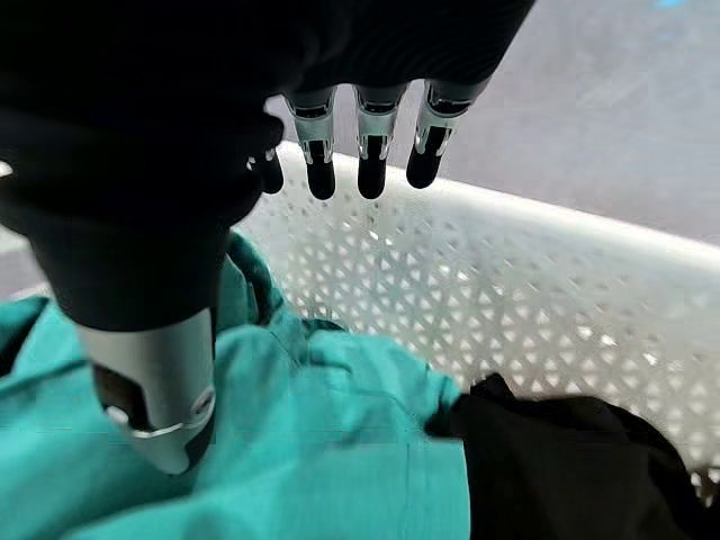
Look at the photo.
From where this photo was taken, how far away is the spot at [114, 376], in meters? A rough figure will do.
Somewhere near 0.06 meters.

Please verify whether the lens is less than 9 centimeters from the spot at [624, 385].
No

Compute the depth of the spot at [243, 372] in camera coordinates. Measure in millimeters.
I'd estimate 130 millimeters.

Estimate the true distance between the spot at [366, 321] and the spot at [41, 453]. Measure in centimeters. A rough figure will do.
roughly 18 centimeters

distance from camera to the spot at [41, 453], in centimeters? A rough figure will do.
Roughly 10 centimeters from the viewpoint.

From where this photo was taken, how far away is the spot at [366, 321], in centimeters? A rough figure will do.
Depth: 25 centimeters.

